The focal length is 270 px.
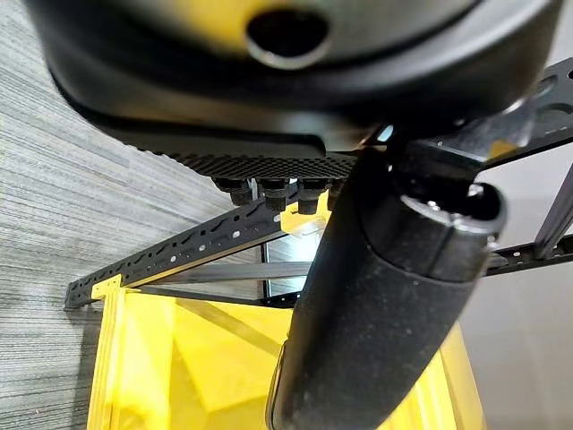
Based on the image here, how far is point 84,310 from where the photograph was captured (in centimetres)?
50.8

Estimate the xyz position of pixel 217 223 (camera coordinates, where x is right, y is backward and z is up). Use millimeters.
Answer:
(-98, -319, 2)

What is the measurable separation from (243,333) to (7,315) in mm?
387

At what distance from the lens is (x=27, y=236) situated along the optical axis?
1.533 ft

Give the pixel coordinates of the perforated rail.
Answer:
(178, 254)

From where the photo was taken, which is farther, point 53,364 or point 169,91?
point 53,364

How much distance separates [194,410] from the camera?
43.4 cm

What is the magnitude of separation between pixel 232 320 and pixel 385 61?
56.7 cm

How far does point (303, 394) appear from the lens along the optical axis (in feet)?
0.261

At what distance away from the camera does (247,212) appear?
29.5 centimetres

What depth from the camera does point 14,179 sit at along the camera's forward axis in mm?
470

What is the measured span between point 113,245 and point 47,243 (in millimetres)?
107

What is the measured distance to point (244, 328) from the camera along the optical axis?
56.6cm

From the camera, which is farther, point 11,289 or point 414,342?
point 11,289

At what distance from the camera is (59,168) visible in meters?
0.528

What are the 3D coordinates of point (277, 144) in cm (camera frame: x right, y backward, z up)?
(-0.5, -6.3, 1.9)

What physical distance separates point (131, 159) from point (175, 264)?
443 millimetres

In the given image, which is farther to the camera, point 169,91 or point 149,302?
point 149,302
